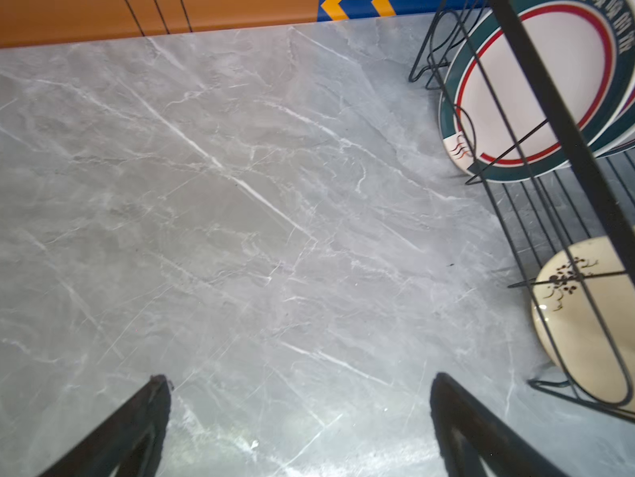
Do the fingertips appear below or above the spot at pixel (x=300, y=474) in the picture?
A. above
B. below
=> A. above
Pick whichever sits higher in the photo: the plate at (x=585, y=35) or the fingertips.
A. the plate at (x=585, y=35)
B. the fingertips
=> A. the plate at (x=585, y=35)
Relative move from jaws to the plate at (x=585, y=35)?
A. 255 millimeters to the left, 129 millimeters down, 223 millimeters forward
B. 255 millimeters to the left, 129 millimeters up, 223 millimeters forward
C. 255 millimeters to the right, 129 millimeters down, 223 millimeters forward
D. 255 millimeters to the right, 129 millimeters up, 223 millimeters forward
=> D. 255 millimeters to the right, 129 millimeters up, 223 millimeters forward
